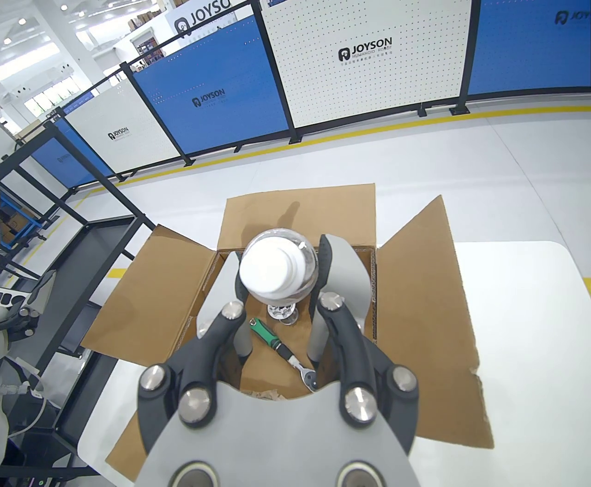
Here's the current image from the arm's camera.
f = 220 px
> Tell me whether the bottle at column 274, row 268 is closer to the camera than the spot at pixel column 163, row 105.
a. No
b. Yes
b
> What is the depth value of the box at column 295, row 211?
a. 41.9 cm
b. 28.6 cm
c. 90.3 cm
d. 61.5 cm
a
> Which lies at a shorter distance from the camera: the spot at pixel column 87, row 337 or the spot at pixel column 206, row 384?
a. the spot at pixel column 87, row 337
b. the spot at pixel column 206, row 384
b
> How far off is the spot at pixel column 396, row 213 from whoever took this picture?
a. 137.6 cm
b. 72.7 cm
a
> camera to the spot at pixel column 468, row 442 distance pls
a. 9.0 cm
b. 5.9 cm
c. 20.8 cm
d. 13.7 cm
d
